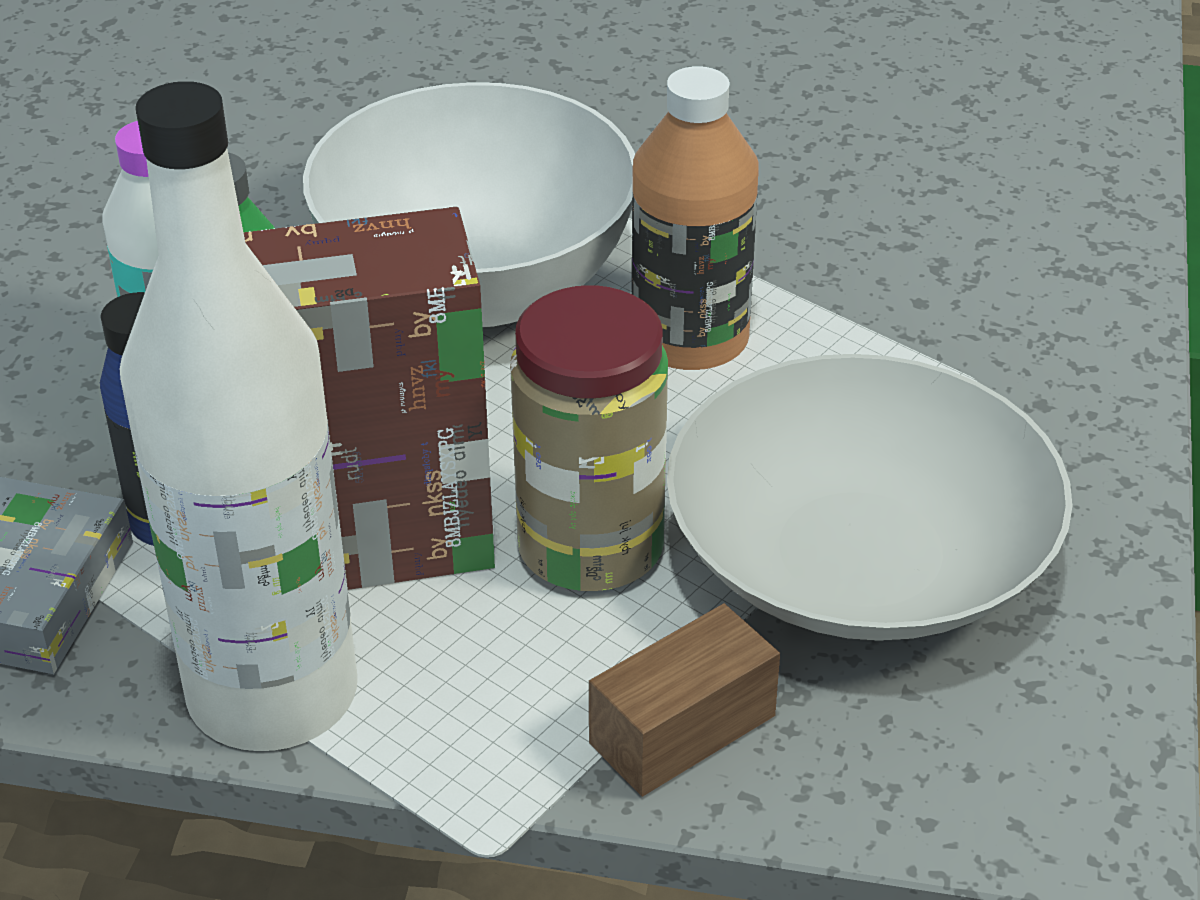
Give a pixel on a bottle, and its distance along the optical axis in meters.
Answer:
(233, 453), 0.793 meters

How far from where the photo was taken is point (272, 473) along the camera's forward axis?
80.7cm

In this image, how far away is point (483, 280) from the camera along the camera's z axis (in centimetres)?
104.7

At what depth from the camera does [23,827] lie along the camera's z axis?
2.056m

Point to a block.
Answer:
[682, 698]

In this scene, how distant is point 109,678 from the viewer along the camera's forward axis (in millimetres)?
940

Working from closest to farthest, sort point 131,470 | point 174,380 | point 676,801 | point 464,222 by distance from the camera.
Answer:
point 174,380
point 676,801
point 131,470
point 464,222

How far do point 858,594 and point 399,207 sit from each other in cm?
36.8

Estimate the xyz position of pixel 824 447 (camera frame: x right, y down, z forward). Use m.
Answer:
(0.110, -0.001, 1.032)

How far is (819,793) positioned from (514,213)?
1.403ft

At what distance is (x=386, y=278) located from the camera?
88.0cm

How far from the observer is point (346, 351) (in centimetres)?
88.6

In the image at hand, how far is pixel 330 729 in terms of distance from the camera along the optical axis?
3.004 ft

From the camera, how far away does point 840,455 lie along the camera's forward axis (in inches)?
40.62

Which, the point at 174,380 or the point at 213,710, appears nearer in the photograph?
the point at 174,380

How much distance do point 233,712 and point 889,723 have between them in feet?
0.927

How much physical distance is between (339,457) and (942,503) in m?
0.293

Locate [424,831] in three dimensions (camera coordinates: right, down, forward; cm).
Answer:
(-7.4, 16.2, 89.4)

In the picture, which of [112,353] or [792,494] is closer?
[112,353]
